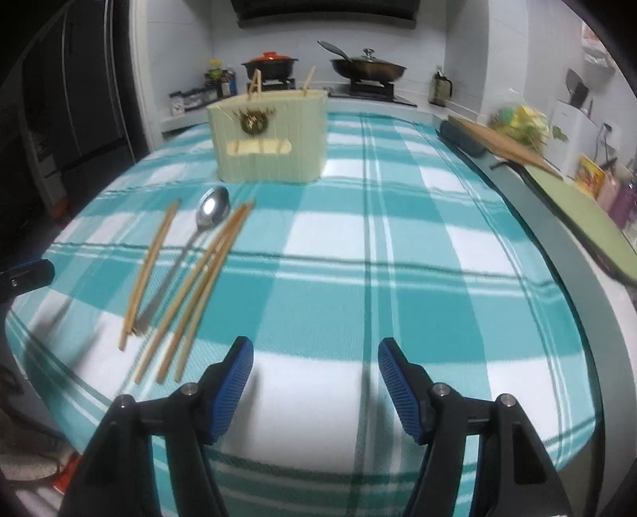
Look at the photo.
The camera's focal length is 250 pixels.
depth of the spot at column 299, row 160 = 29.8 centimetres
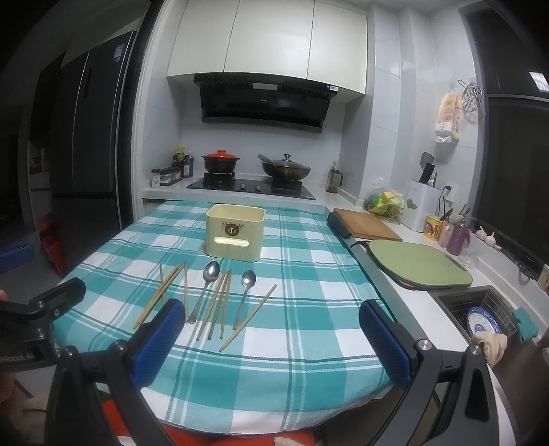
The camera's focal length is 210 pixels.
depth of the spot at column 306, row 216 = 104.3 centimetres
